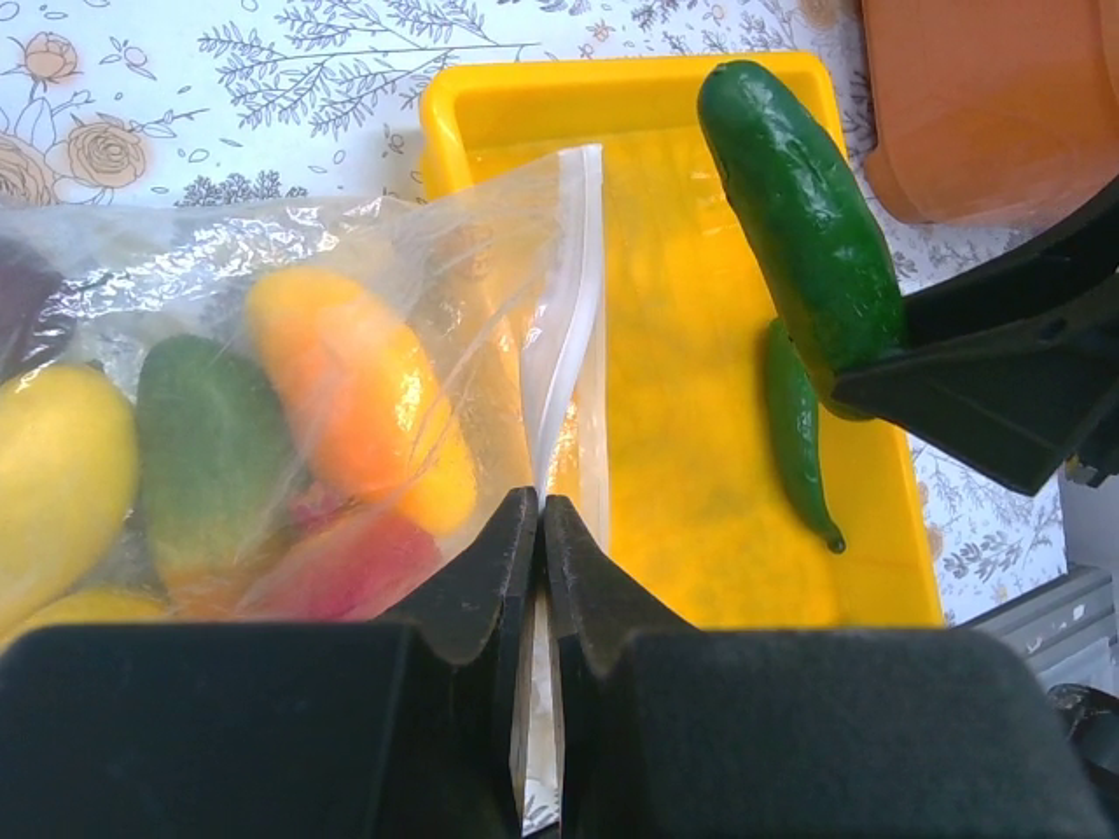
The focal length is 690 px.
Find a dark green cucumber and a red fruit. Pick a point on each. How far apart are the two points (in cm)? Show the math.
Dark green cucumber: at (817, 243), depth ~ 23.8 cm
Red fruit: at (355, 568), depth ~ 22.3 cm
Difference in the image plane ~ 19.1 cm
Depth difference = 23.8 - 22.3 = 1.5 cm
Distance = sqrt(difference in the image plane**2 + depth difference**2) = sqrt(19.1**2 + 1.5**2) = 19.2 cm
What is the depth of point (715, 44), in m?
0.425
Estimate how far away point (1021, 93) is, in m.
0.381
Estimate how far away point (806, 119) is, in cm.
22.8
